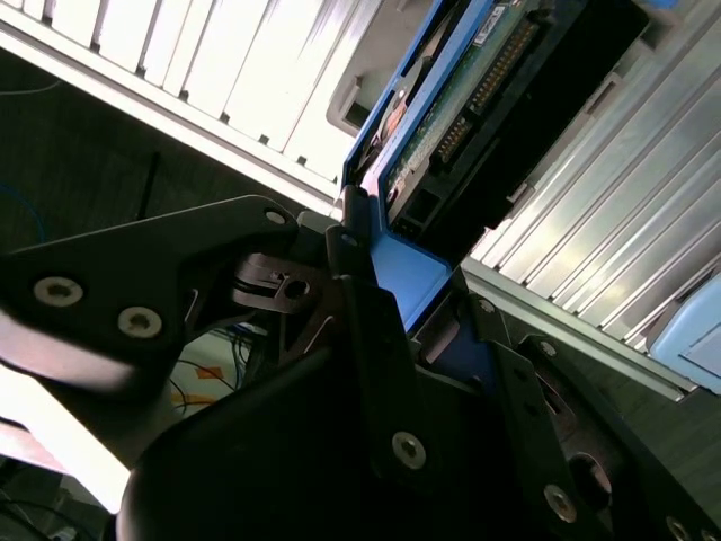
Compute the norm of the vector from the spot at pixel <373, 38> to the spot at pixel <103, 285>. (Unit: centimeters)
35.7 cm

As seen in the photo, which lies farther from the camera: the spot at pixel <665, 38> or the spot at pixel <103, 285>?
the spot at pixel <665, 38>

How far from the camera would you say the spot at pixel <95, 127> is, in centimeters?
121.0 cm

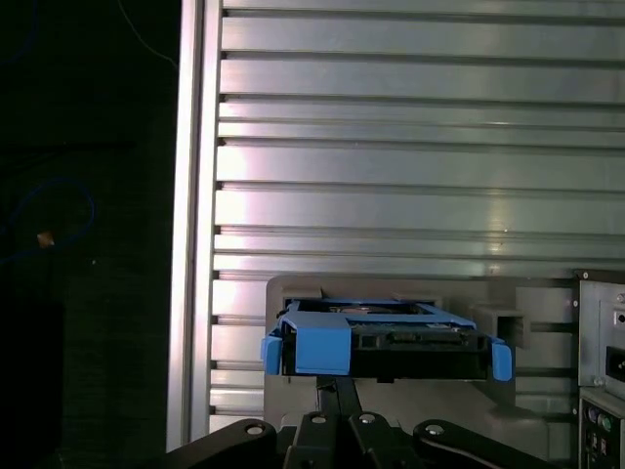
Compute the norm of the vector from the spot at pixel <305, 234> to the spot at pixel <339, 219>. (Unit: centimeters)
3.3 cm

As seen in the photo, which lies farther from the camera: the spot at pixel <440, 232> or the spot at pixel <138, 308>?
the spot at pixel <138, 308>

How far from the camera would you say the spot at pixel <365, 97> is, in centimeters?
34.5 cm

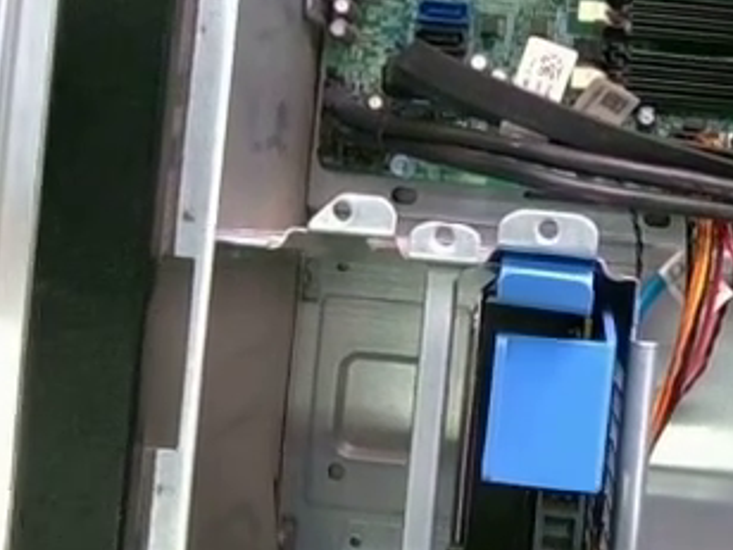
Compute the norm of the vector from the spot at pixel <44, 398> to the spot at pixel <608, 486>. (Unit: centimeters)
9.8 cm

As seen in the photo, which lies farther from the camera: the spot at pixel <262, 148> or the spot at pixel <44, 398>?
the spot at pixel <262, 148>

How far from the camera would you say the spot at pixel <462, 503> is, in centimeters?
16.9 cm

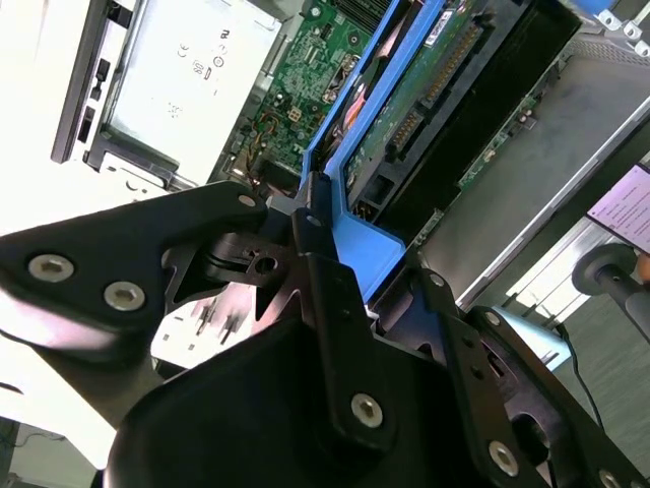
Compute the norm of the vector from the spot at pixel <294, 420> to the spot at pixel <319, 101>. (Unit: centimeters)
38.2 cm

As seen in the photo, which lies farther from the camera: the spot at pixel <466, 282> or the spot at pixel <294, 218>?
the spot at pixel <466, 282>

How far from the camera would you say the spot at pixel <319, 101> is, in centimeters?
40.7 cm

